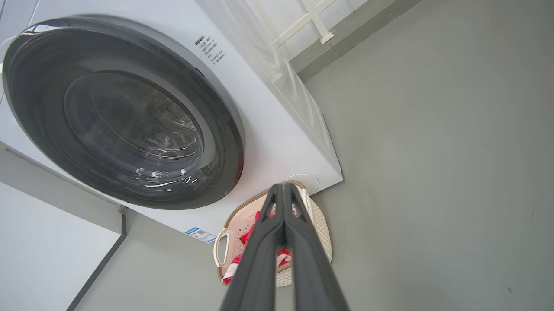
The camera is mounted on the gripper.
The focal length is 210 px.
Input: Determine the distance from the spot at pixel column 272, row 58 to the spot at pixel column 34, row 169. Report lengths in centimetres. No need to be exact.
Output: approximately 189cm
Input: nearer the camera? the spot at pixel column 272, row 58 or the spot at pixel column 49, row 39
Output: the spot at pixel column 49, row 39
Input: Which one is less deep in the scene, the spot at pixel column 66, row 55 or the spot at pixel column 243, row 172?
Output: the spot at pixel column 66, row 55
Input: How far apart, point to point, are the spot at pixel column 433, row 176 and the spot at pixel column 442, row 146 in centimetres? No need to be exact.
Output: approximately 8cm
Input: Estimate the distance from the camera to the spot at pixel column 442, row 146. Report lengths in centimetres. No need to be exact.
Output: approximately 47cm
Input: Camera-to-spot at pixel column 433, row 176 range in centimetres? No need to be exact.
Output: approximately 44cm
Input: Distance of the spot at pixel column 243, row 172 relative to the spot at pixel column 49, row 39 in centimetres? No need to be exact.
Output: approximately 42cm
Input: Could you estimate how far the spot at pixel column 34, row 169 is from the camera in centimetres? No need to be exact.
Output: approximately 141cm
